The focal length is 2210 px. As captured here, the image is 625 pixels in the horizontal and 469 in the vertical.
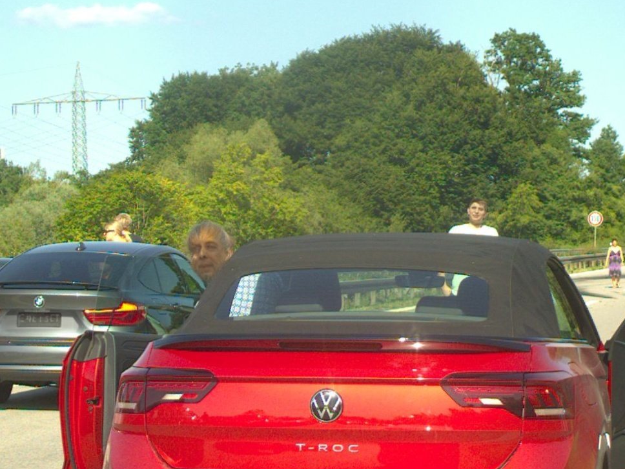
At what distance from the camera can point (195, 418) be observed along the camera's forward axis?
750 cm

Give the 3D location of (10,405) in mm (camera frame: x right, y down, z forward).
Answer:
(-2687, 1509, 19663)

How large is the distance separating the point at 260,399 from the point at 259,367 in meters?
0.13

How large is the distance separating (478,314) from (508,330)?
18cm

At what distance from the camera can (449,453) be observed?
7.32 m

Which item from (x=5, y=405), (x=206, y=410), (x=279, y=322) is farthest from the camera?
(x=5, y=405)

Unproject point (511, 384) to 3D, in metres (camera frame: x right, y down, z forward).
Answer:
(0.66, 0.49, 7.31)

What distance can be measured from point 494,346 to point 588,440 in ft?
1.49

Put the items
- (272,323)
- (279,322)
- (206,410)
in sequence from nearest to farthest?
(206,410)
(272,323)
(279,322)

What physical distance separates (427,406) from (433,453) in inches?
6.5

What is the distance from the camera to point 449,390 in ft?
23.9

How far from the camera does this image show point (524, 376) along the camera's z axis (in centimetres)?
736

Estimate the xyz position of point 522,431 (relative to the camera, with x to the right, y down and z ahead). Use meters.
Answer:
(0.69, 0.64, 7.26)

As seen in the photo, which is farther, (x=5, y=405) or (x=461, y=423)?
(x=5, y=405)

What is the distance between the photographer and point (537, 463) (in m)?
7.28

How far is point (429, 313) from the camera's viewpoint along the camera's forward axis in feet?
24.2

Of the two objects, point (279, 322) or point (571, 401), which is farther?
point (279, 322)

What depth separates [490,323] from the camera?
7.71 meters

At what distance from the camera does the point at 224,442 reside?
7.44 metres

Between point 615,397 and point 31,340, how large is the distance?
1054 cm

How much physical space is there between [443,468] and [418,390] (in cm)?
27

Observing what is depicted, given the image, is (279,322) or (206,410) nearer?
(206,410)

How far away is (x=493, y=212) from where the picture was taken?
22.7 metres
